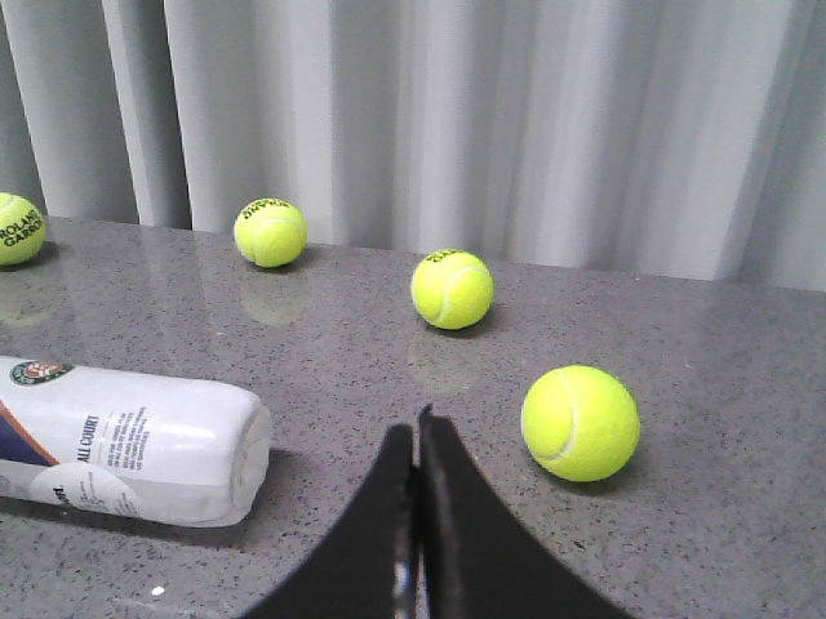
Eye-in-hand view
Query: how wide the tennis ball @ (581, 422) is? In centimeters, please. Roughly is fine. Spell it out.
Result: seven centimetres
